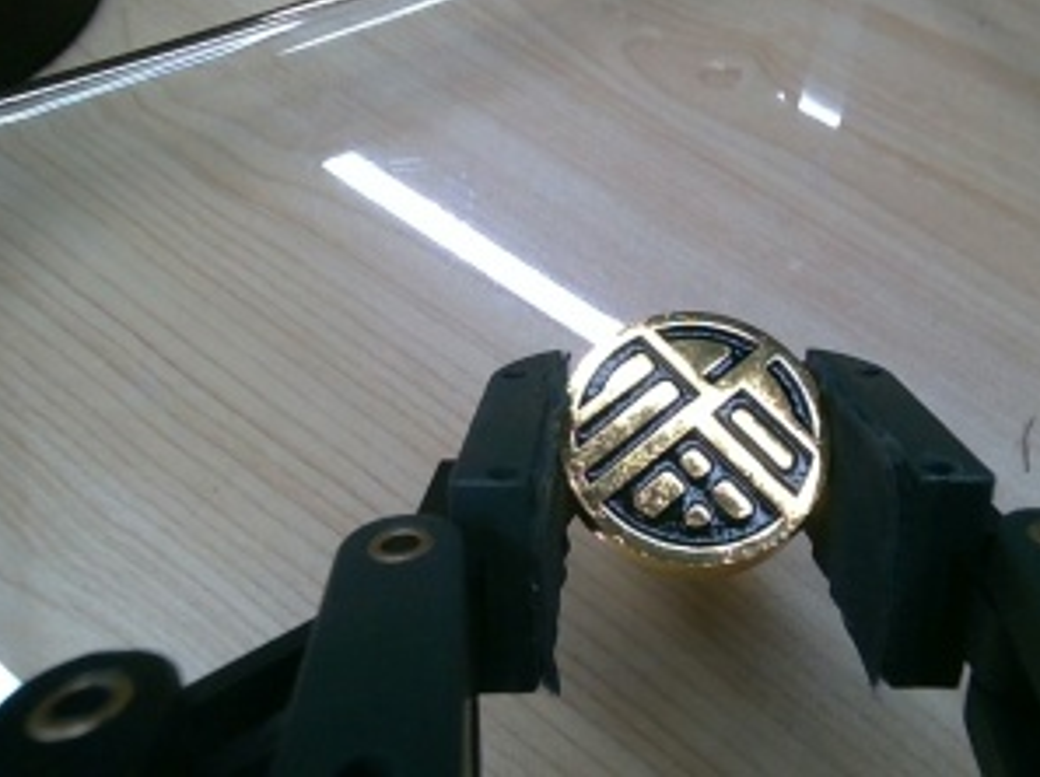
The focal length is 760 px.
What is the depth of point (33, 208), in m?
0.16
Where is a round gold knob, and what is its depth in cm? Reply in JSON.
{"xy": [695, 449], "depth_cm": 8.9}
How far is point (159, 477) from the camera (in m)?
0.14
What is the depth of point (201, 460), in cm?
13.7
